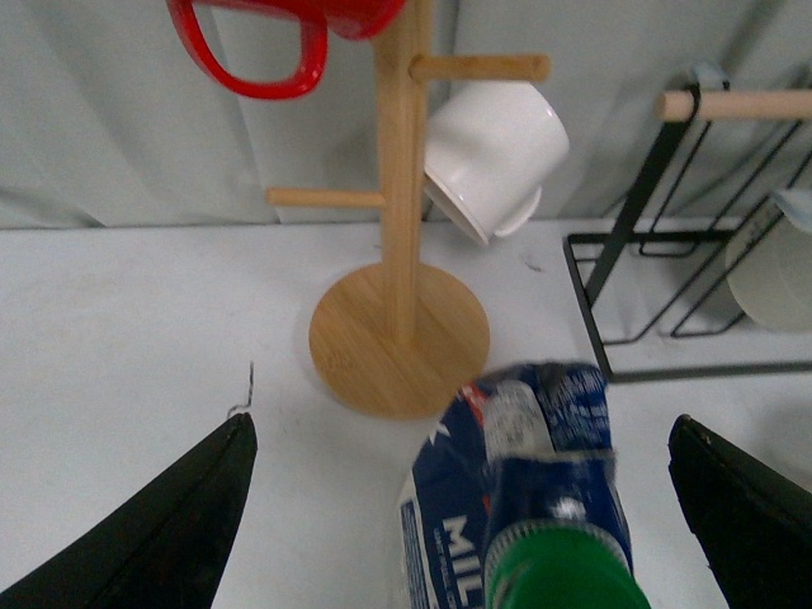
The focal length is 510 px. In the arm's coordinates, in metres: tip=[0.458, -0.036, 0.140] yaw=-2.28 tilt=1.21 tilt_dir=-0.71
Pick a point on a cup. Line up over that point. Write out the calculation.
Cup: pixel (497, 138)
Spot straight below the gripper: (416, 556)
Gap right in the picture ≈ 0.035 m
Gap up in the picture ≈ 0.170 m
Picture right, in the arm's axes = (cos(yaw), sin(yaw)) = (cos(-2.28), sin(-2.28)) = (-0.651, -0.759)
Picture up, in the arm's axes = (-sin(yaw), cos(yaw)) = (0.759, -0.651)
Move = gap right × picture right + gap up × picture up = 0.035 × (-0.651, -0.759) + 0.170 × (0.759, -0.651) = (0.106, -0.137) m
Target = tip + move = (0.458, -0.036) + (0.106, -0.137) = (0.564, -0.173) m
Length of the move = √(0.106² + (-0.137)²) = 0.173 m
Already lined up (within 0.02 m)? 0.173 ≥ 0.02, so no
